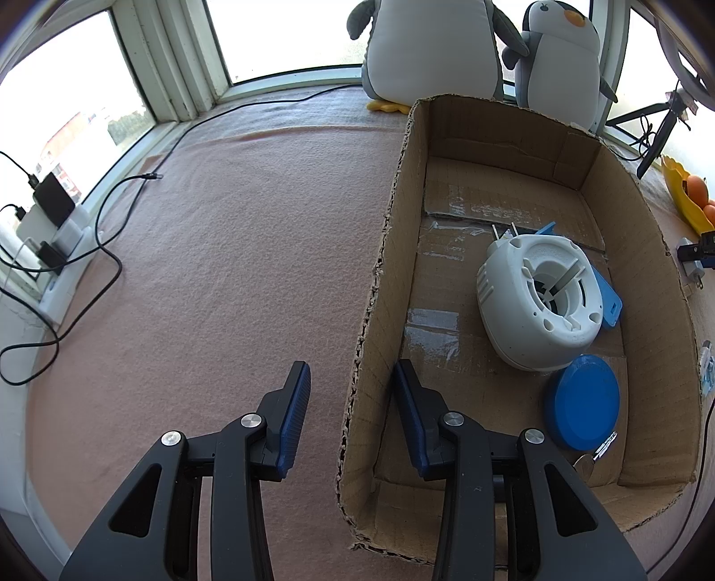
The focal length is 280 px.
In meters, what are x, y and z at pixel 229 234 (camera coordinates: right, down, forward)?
(-0.094, -0.049, 0.195)

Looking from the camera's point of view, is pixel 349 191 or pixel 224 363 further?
pixel 349 191

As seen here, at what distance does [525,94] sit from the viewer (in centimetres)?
23.3

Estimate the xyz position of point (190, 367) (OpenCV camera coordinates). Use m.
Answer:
(-0.099, 0.042, 0.145)

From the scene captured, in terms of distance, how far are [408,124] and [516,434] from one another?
0.592ft

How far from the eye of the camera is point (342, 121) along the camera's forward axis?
273mm

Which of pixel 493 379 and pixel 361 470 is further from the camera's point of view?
pixel 493 379

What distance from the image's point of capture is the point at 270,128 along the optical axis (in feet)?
0.95

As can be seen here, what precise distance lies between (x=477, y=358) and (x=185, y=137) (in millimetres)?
476

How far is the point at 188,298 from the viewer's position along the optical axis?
17.0cm

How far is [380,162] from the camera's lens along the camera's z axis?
0.22 metres

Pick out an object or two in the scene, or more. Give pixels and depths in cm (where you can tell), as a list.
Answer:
- blue lid [581,409]
- cardboard box [371,313]: 8.2 cm

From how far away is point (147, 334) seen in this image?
15.9 cm

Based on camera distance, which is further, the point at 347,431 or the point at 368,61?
the point at 368,61

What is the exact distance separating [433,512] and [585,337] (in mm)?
97

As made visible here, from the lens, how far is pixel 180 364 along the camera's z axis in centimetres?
14.6

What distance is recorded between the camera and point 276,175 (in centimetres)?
22.4

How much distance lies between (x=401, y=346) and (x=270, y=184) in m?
0.18
